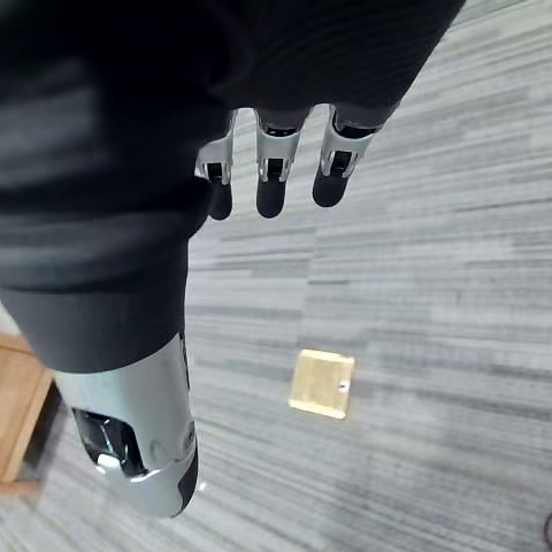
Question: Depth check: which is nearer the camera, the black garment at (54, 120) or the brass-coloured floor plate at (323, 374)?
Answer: black garment

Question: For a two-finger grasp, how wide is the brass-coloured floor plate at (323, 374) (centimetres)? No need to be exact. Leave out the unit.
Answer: 11

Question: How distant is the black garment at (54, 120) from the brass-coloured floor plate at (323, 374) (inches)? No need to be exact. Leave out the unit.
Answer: 27

